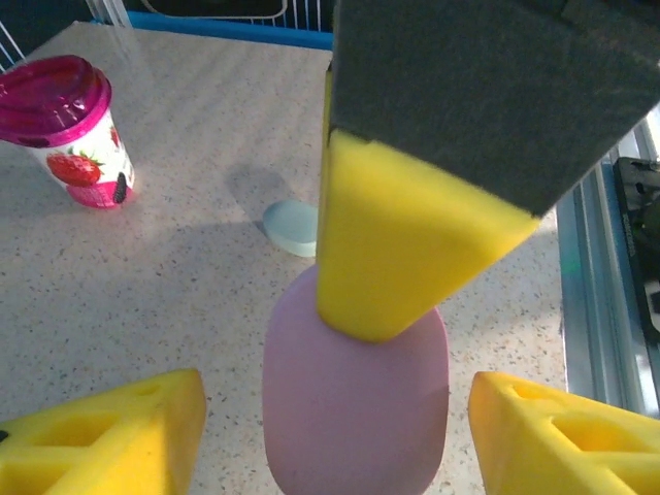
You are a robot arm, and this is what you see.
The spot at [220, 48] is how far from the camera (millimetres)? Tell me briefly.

566mm from the camera.

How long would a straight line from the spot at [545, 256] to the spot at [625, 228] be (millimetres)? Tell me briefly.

Around 86mm.

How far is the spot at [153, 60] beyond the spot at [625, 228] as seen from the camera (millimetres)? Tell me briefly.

by 200mm

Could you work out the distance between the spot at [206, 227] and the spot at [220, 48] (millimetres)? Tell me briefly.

334mm

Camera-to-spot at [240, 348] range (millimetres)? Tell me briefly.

Close to 294mm.

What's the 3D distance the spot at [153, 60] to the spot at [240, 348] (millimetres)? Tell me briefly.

Estimated: 459mm.

